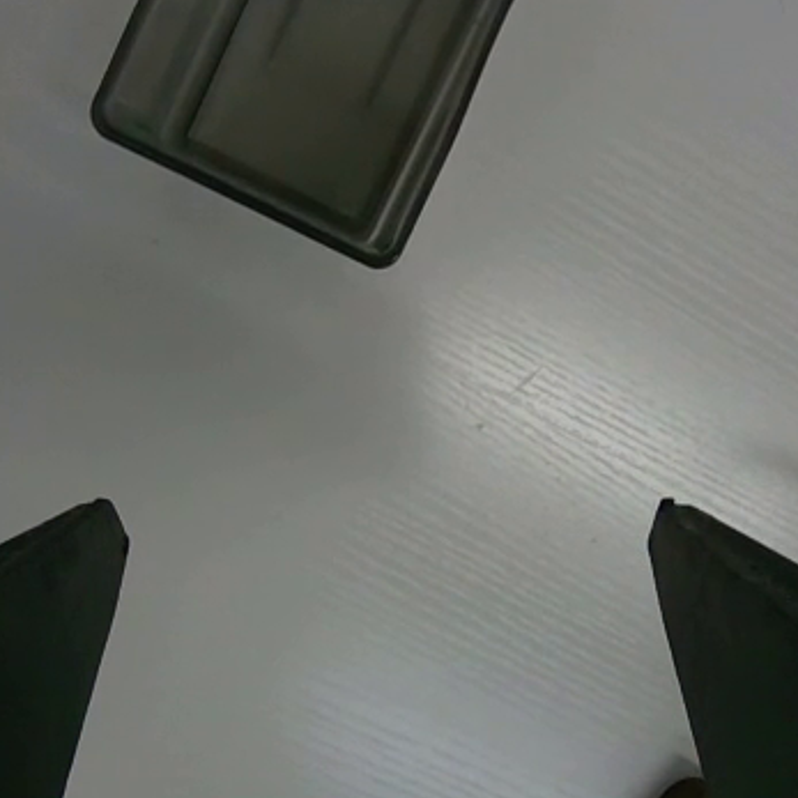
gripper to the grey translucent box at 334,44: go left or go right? The grey translucent box at 334,44 is positioned to the gripper's left.
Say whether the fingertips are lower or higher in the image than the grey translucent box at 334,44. In the image, the fingertips appear lower than the grey translucent box at 334,44.
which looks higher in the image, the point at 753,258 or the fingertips In the image, the point at 753,258 appears higher than the fingertips.
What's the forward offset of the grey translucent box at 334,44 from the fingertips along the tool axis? Only counting the approach direction, the grey translucent box at 334,44 is forward of the fingertip plane by 17.8 centimetres.
